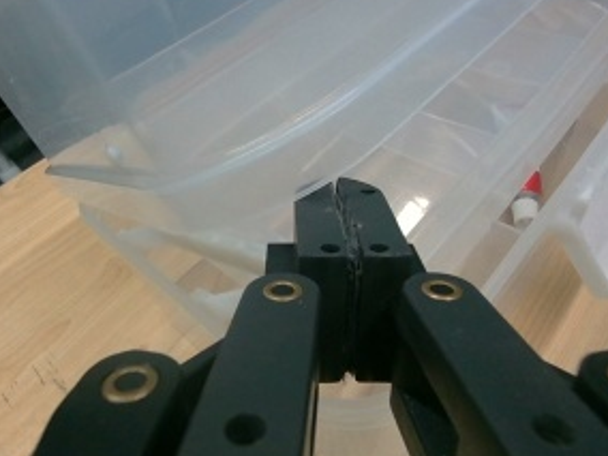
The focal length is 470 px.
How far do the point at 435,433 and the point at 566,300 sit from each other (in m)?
0.22

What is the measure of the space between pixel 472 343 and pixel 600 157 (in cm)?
16.7

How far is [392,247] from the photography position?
0.295ft

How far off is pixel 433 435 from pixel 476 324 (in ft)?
0.06

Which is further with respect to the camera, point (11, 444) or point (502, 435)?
point (11, 444)

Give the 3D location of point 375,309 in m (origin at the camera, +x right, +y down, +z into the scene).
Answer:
(0.014, 0.015, 0.089)

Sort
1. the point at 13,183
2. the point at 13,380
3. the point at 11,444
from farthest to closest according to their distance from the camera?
the point at 13,183 → the point at 13,380 → the point at 11,444

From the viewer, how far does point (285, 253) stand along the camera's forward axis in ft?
0.32

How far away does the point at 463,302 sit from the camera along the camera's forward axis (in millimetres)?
75

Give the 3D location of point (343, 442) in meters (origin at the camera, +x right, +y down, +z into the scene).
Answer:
(0.019, 0.104, 0.225)

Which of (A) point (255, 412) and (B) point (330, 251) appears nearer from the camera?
(A) point (255, 412)

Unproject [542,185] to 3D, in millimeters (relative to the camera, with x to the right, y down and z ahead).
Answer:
(160, -29, 312)

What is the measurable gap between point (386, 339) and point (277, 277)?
0.03 m

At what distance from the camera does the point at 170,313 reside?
29.0 centimetres

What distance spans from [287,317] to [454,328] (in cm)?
2.5

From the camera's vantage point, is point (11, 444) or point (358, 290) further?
point (11, 444)

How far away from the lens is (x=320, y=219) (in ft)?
0.34

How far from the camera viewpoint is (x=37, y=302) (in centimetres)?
31.2

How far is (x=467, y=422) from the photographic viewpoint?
0.06 m

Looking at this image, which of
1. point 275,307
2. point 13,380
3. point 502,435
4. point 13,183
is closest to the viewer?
point 502,435

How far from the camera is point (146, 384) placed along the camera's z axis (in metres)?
0.06

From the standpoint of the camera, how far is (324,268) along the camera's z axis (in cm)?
8.8
